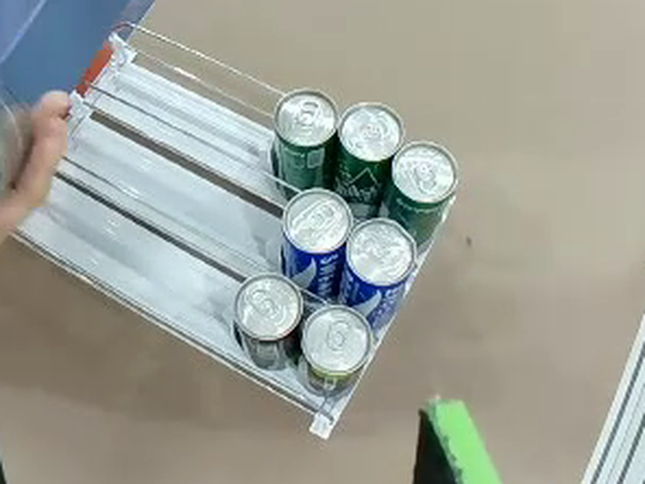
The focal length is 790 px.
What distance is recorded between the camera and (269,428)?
667mm

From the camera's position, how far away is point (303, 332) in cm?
56.8

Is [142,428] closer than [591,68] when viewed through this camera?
Yes

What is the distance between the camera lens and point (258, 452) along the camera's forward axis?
659 mm

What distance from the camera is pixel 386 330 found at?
699 mm

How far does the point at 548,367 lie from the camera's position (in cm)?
69.5

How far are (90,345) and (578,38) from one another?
603 millimetres

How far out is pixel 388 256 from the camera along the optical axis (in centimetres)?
57.5

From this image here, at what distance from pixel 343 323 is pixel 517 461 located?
0.228m

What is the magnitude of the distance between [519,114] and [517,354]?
0.246m

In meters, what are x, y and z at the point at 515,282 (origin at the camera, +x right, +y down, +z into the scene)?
(0.181, 0.039, 0.721)

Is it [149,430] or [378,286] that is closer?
[378,286]

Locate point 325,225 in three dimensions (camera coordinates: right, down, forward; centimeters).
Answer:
(0.3, -1.2, 58.0)

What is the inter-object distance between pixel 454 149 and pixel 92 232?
35.9 cm

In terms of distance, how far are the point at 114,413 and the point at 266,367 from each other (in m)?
0.142

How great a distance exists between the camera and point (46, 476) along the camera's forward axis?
640 millimetres

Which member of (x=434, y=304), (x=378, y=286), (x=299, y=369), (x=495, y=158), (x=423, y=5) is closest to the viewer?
(x=378, y=286)

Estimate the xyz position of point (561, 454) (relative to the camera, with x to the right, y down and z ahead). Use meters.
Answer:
(0.217, 0.191, 0.667)

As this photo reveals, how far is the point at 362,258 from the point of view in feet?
1.876

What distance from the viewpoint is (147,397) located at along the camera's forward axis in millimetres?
670

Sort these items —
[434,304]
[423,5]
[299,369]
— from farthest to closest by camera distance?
1. [423,5]
2. [434,304]
3. [299,369]

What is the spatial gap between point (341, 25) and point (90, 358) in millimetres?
427

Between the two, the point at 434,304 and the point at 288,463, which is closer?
the point at 288,463
